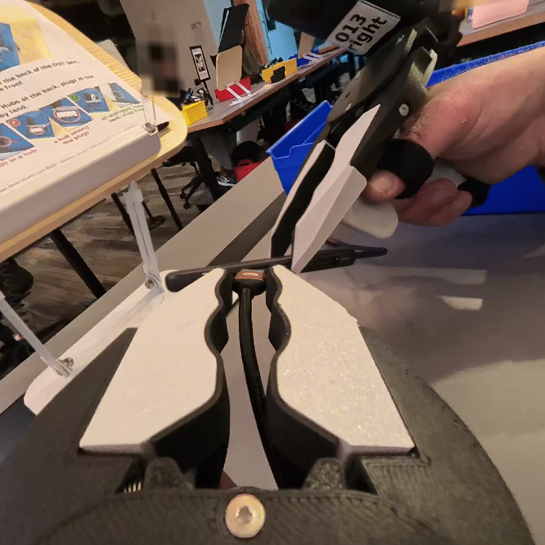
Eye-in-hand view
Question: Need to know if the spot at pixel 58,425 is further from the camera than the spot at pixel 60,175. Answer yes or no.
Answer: no

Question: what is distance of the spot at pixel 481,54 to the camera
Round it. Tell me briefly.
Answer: About 149 centimetres.

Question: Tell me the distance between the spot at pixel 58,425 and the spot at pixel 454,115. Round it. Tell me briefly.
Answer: approx 23 centimetres

